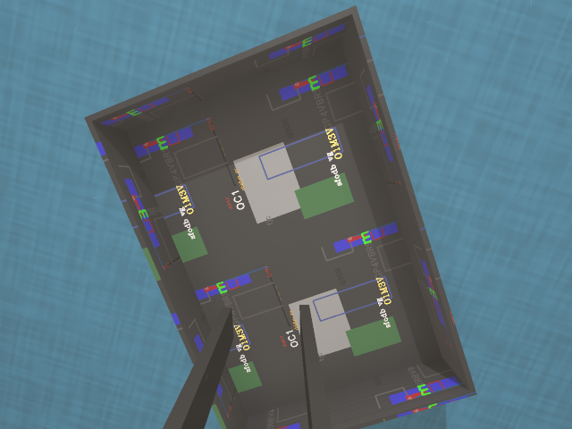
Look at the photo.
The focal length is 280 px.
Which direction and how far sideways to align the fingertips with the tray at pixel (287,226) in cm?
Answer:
Right by 0.9 centimeters
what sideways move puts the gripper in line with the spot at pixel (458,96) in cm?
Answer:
Right by 14.5 centimeters
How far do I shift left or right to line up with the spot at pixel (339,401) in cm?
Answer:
Right by 5.4 centimeters
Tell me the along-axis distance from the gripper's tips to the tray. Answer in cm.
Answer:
~12.4 centimeters
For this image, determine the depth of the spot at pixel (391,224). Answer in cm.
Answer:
~23.1 centimeters
